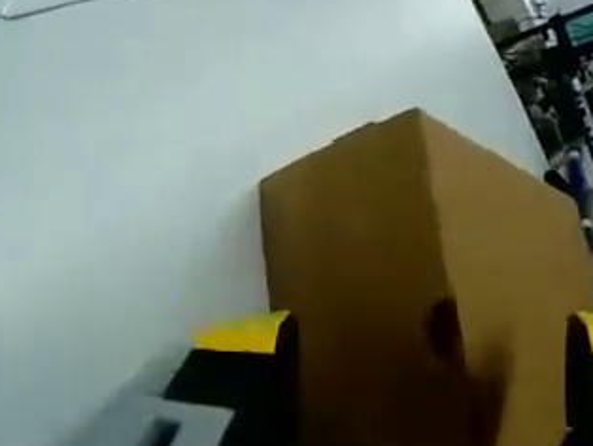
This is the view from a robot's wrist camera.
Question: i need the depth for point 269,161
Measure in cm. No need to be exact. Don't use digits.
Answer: Twenty-two centimetres.

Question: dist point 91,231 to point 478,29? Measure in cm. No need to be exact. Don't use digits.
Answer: Seventy-three centimetres.

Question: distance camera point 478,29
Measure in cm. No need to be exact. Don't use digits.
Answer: Sixty-two centimetres.

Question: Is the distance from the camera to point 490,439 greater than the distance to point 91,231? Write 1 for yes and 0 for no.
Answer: 0

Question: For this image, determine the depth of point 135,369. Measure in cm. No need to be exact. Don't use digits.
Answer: Fourteen centimetres.

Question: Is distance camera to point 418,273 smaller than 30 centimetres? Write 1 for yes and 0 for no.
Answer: 1

